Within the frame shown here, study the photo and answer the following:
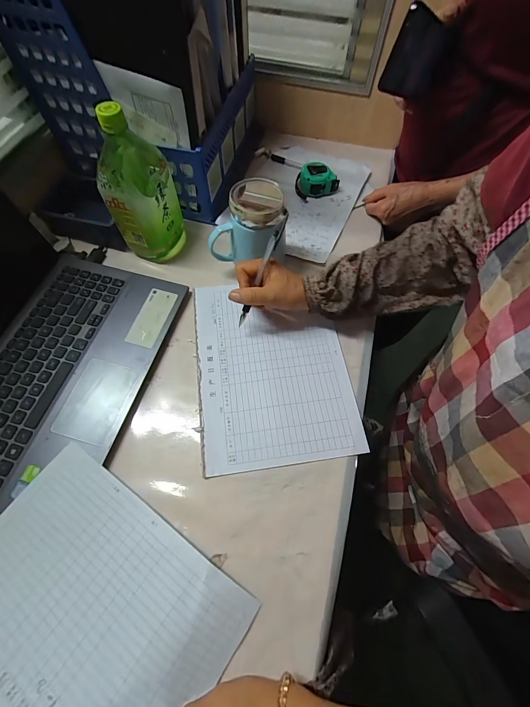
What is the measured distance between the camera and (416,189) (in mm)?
501

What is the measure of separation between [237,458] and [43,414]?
0.255 metres

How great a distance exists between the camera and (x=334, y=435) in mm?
388

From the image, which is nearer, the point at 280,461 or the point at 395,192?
the point at 280,461

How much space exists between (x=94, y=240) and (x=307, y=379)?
0.438 m

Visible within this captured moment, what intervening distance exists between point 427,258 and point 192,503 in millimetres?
402

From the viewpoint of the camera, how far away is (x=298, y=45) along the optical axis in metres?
0.563

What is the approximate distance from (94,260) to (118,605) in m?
0.474

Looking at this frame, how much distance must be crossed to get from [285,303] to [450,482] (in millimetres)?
275

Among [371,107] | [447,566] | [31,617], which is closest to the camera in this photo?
[31,617]

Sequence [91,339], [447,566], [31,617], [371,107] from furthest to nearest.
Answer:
[371,107] > [447,566] > [91,339] > [31,617]

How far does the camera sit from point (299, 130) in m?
0.657

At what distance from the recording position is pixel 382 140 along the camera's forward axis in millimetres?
665

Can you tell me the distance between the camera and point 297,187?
589mm

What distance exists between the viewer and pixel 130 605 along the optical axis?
0.299 metres

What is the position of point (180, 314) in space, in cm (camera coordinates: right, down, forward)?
(-13.0, -6.0, 46.0)

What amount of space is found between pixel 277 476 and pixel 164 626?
0.178 m

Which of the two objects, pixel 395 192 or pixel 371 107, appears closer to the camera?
pixel 395 192

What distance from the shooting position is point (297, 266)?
512 millimetres

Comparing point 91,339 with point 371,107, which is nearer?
point 91,339

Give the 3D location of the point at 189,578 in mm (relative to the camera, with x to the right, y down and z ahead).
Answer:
(-78, 233, 310)

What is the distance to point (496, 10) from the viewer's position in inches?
13.57

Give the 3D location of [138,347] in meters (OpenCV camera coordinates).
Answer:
(-0.181, -0.008, 0.429)
